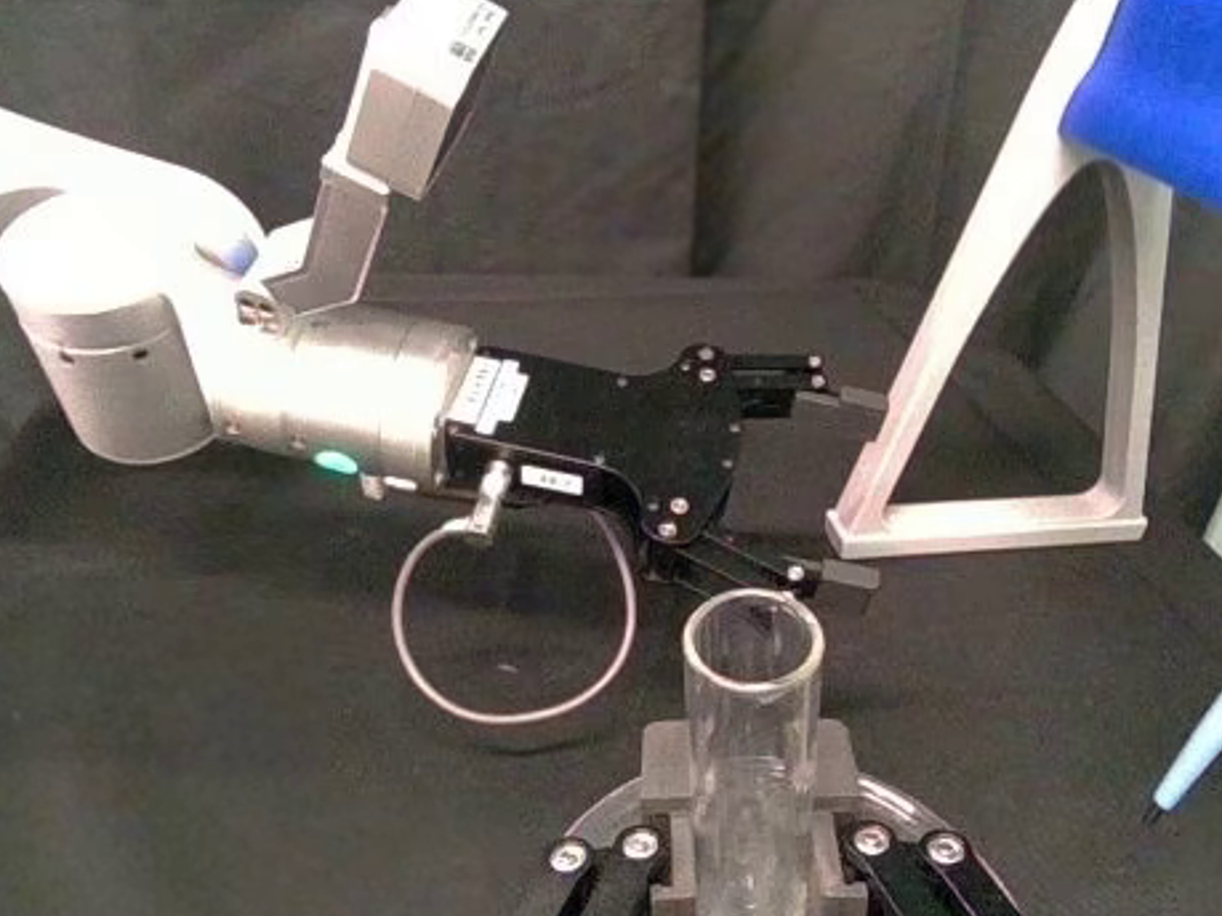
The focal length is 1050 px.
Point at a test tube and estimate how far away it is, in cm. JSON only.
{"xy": [754, 643], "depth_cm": 14.0}
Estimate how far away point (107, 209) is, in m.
0.346
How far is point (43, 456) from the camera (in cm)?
52.2
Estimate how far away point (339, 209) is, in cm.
28.6
